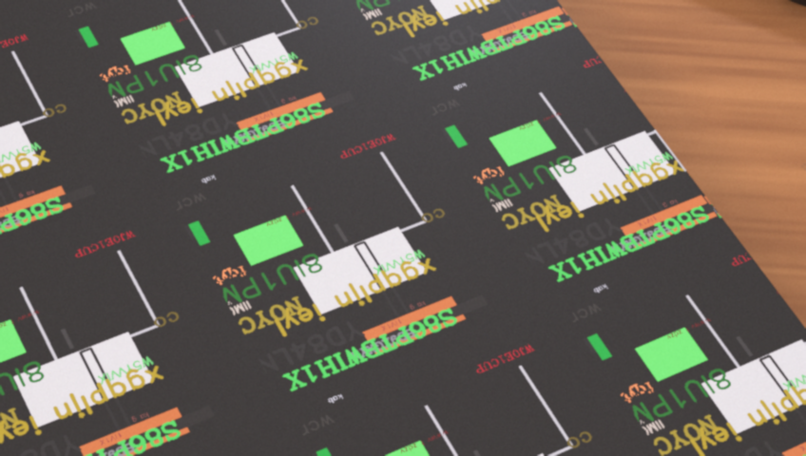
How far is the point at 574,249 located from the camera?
0.42 m

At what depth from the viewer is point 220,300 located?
0.41m

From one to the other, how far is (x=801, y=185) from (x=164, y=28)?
0.15 metres

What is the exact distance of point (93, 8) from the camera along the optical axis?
0.46 metres

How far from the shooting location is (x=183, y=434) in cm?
39.3

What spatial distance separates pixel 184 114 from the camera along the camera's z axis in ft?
1.45

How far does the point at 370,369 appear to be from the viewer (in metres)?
0.40

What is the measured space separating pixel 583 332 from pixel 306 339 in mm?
57

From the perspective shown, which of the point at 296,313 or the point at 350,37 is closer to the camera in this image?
the point at 296,313

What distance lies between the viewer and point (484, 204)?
43.1cm

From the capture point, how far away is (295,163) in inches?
17.14

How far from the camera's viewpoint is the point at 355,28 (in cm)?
46.0

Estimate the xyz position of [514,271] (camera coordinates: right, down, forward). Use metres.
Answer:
(0.024, 0.009, 0.420)

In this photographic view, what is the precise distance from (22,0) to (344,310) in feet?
0.38

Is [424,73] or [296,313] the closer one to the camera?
[296,313]

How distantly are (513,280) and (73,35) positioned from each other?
11.9 cm

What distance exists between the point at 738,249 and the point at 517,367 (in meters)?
0.06

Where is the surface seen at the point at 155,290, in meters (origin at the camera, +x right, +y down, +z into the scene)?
(-0.052, 0.013, 0.413)

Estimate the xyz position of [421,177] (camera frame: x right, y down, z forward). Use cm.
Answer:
(0.4, -1.1, 43.5)

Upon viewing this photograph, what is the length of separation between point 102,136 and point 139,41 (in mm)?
29
